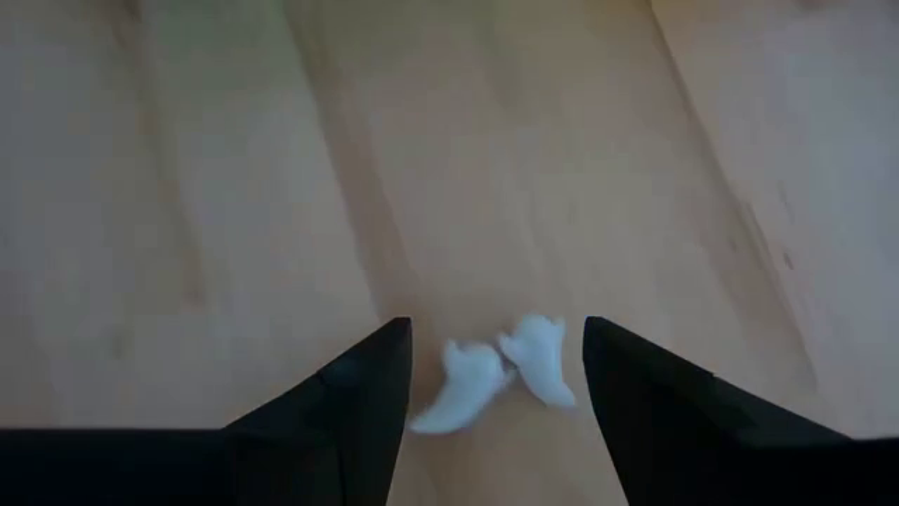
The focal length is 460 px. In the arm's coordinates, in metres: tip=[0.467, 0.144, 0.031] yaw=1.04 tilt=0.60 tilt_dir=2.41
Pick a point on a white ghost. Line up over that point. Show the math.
White ghost: at (531, 349)
Going straight down, the gripper lands at: (469, 339)
Offset right in the image ≈ 0.019 m
Offset up in the image ≈ -0.003 m
Image right, in the arm's axes = (cos(yaw), sin(yaw)) = (cos(1.04), sin(1.04)) = (0.506, 0.862)
Image up, in the arm's axes = (-sin(yaw), cos(yaw)) = (-0.862, 0.506)
Move = offset right · image right + offset up · image up = 0.019 · (0.506, 0.862) + (-0.003) · (-0.862, 0.506) = (0.012, 0.015) m
Goal = tip + move = (0.467, 0.144) + (0.012, 0.015) = (0.479, 0.159) m
Distance to move = √(0.012² + 0.015²) = 0.019 m
Lined up already (within 0.02 m)? 0.019 < 0.02, so yes
